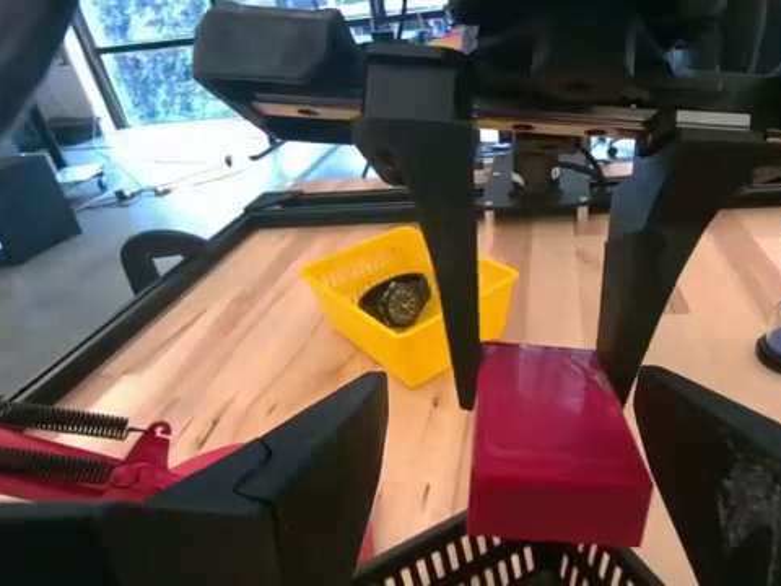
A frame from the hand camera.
- In the frame, are the jaws right or left of the yellow slatted plastic basket at pixel (337, 301)?
- Right
- right or left: where does the yellow slatted plastic basket at pixel (337, 301) have to go to get to the red rectangular block at pixel (552, 440)?
- Right
- If the robot picked up the red rectangular block at pixel (552, 440) and set it down at the yellow slatted plastic basket at pixel (337, 301), would the object move farther from the camera or closer to the camera?
- Farther
- Toward the red rectangular block at pixel (552, 440) in the image: is the yellow slatted plastic basket at pixel (337, 301) moved up or down?
- Down
